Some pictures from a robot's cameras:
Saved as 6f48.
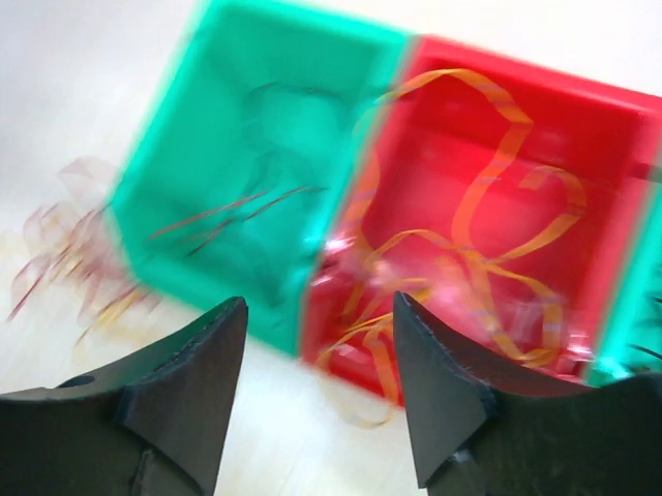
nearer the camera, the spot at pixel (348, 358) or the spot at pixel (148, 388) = The spot at pixel (148, 388)
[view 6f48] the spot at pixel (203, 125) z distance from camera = 0.24 meters
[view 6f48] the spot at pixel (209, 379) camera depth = 0.10 meters
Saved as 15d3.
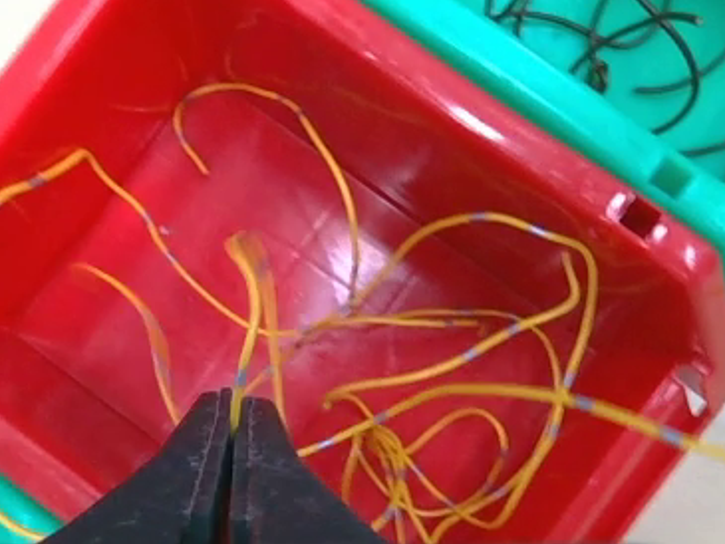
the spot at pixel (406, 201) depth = 0.22 meters
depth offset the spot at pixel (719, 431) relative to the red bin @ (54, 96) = 0.08 meters
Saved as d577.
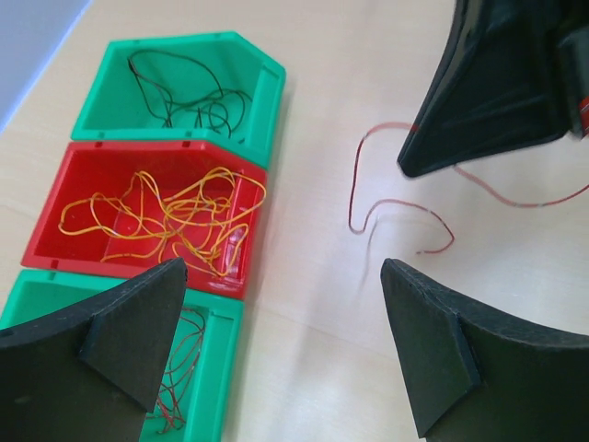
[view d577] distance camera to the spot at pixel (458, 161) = 0.20 meters
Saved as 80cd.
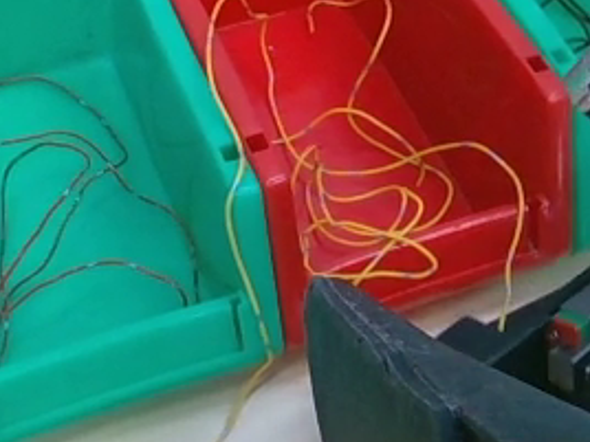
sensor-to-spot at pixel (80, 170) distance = 0.37 meters
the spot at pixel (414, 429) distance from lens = 0.10 meters
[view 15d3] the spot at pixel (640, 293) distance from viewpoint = 0.18 meters
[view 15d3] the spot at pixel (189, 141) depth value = 0.23 meters
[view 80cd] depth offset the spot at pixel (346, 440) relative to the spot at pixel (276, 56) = -0.28 meters
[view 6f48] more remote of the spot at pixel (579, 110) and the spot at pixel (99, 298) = The spot at pixel (99, 298)
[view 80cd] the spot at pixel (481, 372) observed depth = 0.10 meters
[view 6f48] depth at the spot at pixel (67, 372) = 0.29 meters
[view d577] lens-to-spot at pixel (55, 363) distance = 0.07 meters
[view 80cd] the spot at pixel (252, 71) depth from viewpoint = 0.40 meters
